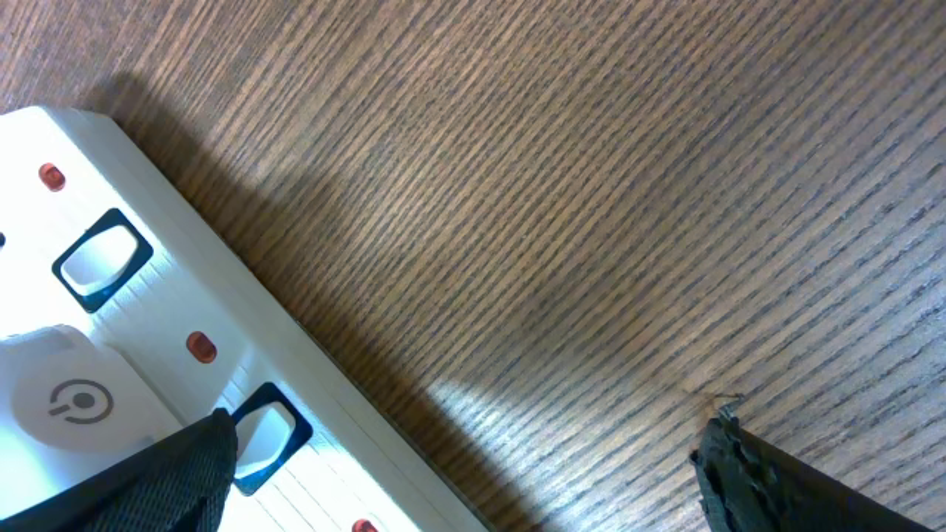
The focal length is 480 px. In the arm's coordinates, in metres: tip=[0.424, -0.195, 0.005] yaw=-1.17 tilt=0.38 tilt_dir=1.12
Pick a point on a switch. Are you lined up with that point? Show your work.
Switch: at (93, 266)
Spot straight below the gripper: (486, 404)
Error right in the picture ~ -0.088 m
Error up in the picture ~ 0.032 m
Picture right, in the arm's axes = (cos(yaw), sin(yaw)) = (cos(-1.17), sin(-1.17)) = (0.390, -0.921)
Picture up, in the arm's axes = (-sin(yaw), cos(yaw)) = (0.921, 0.390)
Move = error right * picture right + error up * picture up = -0.088 * (0.390, -0.921) + 0.032 * (0.921, 0.390) = (-0.005, 0.094) m
Target = tip + move = (0.424, -0.195) + (-0.005, 0.094) = (0.419, -0.101) m
Length of the move = sqrt((-0.005)**2 + 0.094**2) = 0.094 m
Lined up (within 0.02 m)? 0.094 >= 0.02, so no
